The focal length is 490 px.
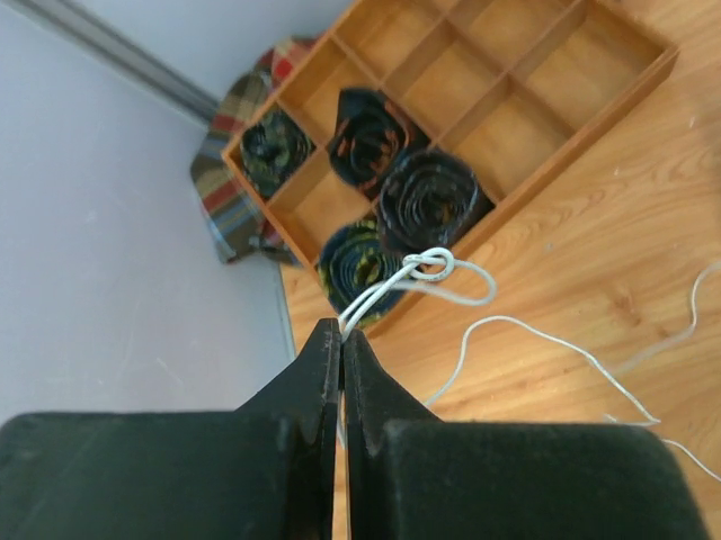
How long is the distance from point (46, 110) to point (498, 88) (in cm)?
41.0

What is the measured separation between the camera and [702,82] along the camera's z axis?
0.40 metres

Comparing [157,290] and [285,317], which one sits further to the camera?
[285,317]

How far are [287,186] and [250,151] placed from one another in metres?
0.06

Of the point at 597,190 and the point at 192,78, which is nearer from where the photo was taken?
the point at 597,190

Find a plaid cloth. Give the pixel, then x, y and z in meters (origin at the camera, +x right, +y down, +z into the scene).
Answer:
[231, 181], at (-0.149, -0.101, 0.555)

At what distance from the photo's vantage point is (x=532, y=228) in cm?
44.3

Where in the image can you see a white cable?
(374,294)

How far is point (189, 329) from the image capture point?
1.598ft

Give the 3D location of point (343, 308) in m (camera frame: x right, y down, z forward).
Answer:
(-0.017, 0.036, 0.447)

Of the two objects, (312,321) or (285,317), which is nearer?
(312,321)

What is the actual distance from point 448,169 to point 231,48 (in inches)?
12.98

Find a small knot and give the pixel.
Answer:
(429, 267)

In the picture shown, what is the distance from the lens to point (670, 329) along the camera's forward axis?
1.222 ft

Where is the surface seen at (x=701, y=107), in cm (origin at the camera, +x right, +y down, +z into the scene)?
(27.3, -13.1, 39.7)

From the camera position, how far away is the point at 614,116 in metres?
0.40

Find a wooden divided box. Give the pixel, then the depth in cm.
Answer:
(524, 124), 45.3 cm

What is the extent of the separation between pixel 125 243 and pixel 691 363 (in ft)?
1.60

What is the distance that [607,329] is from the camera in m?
0.39

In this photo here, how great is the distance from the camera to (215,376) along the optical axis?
1.615 feet

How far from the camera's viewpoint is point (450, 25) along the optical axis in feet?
1.52
